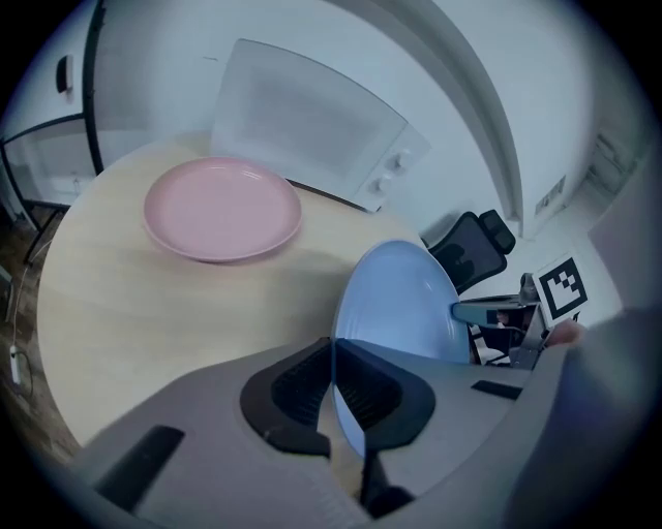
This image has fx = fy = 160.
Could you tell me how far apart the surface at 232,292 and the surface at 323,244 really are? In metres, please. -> Best guess: 0.175 metres.
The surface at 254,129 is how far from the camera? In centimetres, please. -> Approximately 22.2 centimetres.
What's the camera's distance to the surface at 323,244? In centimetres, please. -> That's 29.0 centimetres.
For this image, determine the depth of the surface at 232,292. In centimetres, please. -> Close to 16.8 centimetres.
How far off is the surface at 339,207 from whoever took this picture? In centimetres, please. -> That's 39.9 centimetres.
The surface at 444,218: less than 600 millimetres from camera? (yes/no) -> No.
